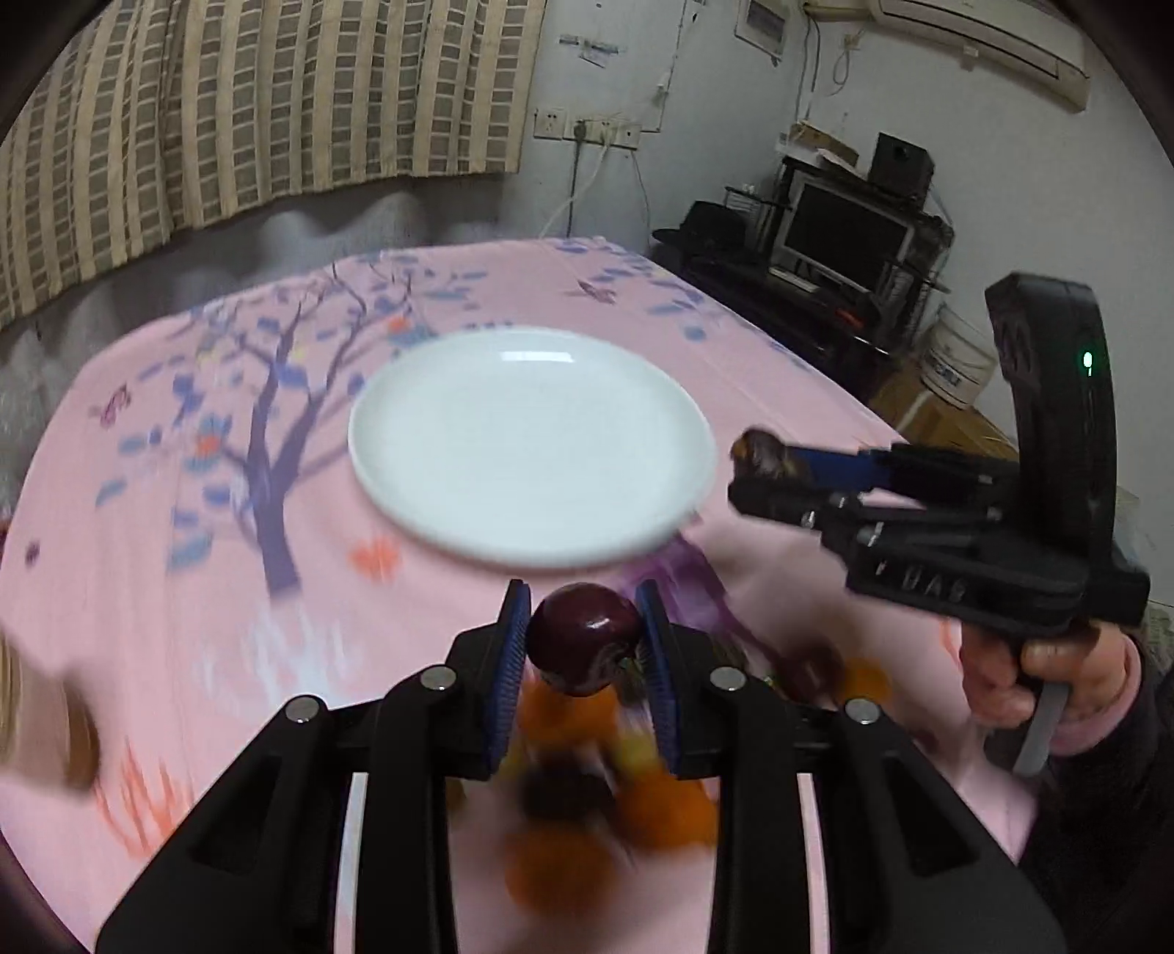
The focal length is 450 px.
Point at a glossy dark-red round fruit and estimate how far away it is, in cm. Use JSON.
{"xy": [584, 637], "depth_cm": 10.4}
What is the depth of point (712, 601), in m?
0.255
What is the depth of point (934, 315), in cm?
101.7
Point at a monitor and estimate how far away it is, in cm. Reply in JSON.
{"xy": [844, 228], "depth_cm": 110.7}
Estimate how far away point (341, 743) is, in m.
0.064
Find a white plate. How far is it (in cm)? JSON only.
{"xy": [529, 448], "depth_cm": 32.4}
